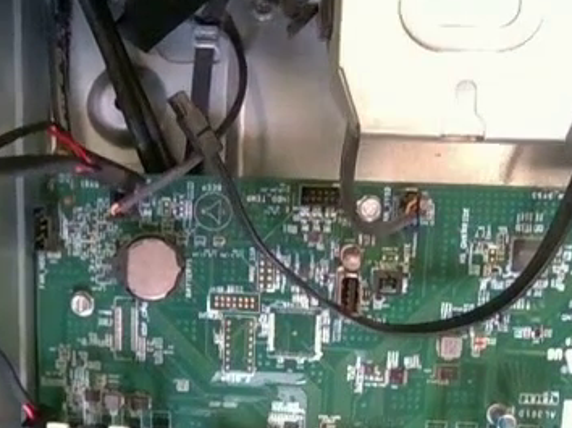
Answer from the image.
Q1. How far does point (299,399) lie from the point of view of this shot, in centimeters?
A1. 21.4

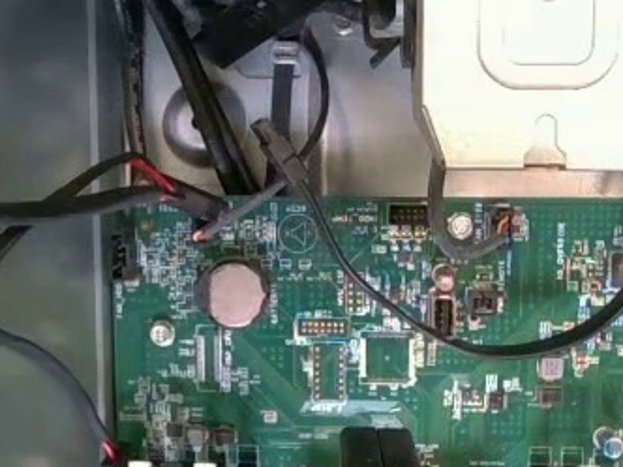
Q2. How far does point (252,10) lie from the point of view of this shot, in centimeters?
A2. 20.4

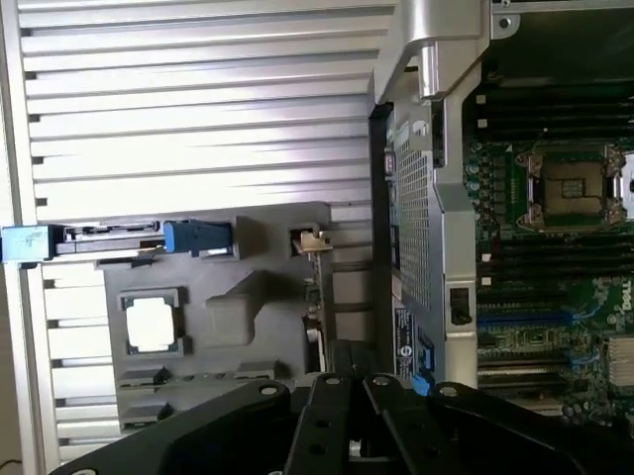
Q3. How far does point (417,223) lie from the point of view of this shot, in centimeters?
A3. 24.9

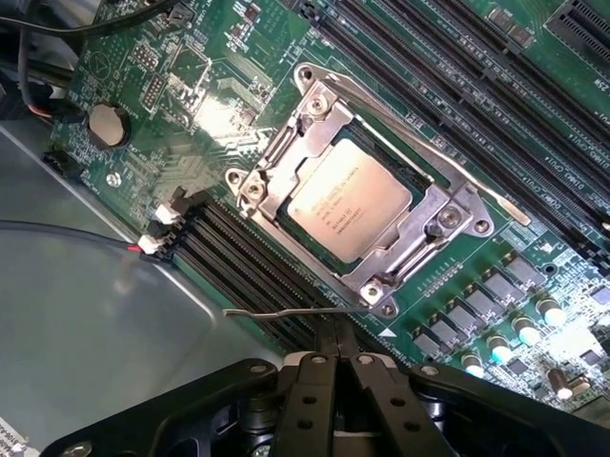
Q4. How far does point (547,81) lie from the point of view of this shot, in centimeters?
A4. 13.0

